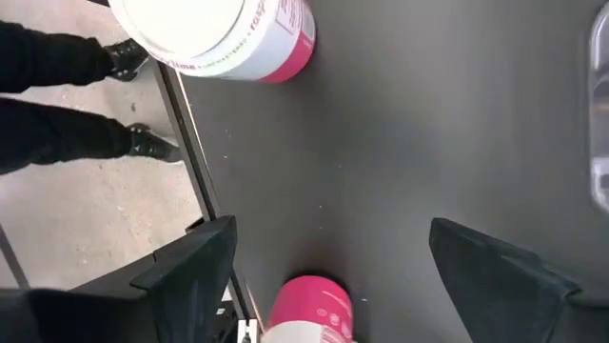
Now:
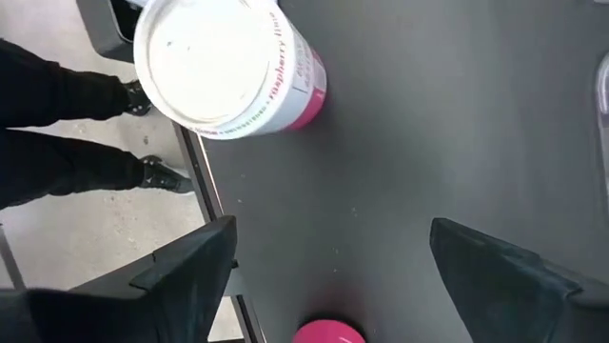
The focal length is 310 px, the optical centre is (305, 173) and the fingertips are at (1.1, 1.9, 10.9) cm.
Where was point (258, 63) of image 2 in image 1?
out of view
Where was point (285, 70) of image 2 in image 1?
[267, 0]
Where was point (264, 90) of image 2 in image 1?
[244, 18]
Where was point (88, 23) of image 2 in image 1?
out of view
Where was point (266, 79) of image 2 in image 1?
[246, 5]
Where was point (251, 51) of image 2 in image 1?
out of view
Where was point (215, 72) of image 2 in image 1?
out of view
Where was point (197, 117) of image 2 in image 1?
[173, 49]
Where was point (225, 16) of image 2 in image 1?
out of view
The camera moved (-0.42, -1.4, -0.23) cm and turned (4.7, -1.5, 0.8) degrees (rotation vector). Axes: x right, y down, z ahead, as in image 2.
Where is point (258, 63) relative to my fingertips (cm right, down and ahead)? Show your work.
In image 1: out of view, so can't triangulate
Depth ≈ 11.5 cm
Right of the camera = (x − centre x) × depth / focal length = (258 − 305) × 11.5 / 310 = -1.7 cm
Down from the camera = (y − centre y) × depth / focal length = (63 − 173) × 11.5 / 310 = -4.1 cm
From the fingertips = (right, down, depth) − fingertips = (-1.7, -4.1, 11.5) − (1.1, 1.9, 10.9) = (-2.8, -6.0, 0.6) cm
Between the fingers? no
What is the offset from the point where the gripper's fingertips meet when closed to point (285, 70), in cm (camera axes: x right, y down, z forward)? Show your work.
In image 1: (267, 0)
Lens distortion: small
With the camera's turn undone = (267, 0) rotated by (-4.7, 1.5, -0.8) degrees = (274, 33)
Disparity in y = 33 − 70 = -37 px
Pixels from centre = 33 − 173 = -140 px
Depth = (focal length × move down − pixels from centre × move ahead) / disparity = (310 × (-1.4) − (-140) × (-0.23)) / (-37) = (-434 − 32.2) / (-37) = -466.2 / (-37) = 12.6 cm
Right of the camera = (x − centre x) × depth / focal length = (285 − 305) × 12.6 / 310 = -0.8 cm
Down from the camera = (y − centre y) × depth / focal length = (70 − 173) × 12.6 / 310 = -4.2 cm
From the fingertips = (right, down, depth) − fingertips = (-0.8, -4.2, 12.6) − (1.1, 1.9, 10.9) = (-1.9, -6.1, 1.7) cm
Between the fingers? no
